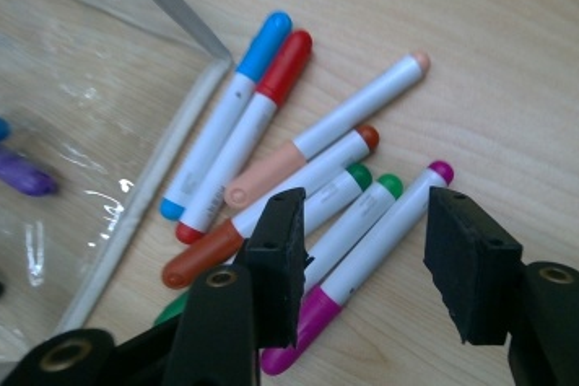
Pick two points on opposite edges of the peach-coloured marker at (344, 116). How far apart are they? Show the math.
True span ≈ 13.5 cm
Endpoints: (226, 202), (426, 57)
Apparent span = √((426 - 226)² + (202 - 57)²) = 247 px
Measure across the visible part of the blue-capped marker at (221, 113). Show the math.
True span ≈ 1.4 cm
Endpoints: (214, 109), (236, 122)
Apparent span = √((236 - 214)² + (122 - 109)²) = 26 px
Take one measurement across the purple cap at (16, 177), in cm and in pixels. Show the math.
True span ≈ 1.6 cm
Endpoints: (11, 186), (27, 162)
Apparent span = √((27 - 11)² + (186 - 162)²) = 29 px
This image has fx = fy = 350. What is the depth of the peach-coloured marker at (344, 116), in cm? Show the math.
Depth = focal length × true span / apparent span = 350 × 13.5 / 247 = 19.1 cm
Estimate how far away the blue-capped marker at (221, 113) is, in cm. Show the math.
Depth = focal length × true span / apparent span = 350 × 1.4 / 26 = 18.8 cm
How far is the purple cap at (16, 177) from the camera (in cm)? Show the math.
Depth = focal length × true span / apparent span = 350 × 1.6 / 29 = 19.3 cm
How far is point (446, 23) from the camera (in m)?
0.212
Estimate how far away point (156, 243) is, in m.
0.199
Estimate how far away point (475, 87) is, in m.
0.202
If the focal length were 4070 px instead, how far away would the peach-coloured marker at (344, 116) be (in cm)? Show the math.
Depth = focal length × true span / apparent span = 4070 × 13.5 / 247 = 222.4 cm
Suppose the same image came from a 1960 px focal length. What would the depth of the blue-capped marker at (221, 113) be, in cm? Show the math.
Depth = focal length × true span / apparent span = 1960 × 1.4 / 26 = 105.5 cm
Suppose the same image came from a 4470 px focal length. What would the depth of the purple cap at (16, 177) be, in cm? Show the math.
Depth = focal length × true span / apparent span = 4470 × 1.6 / 29 = 246.6 cm
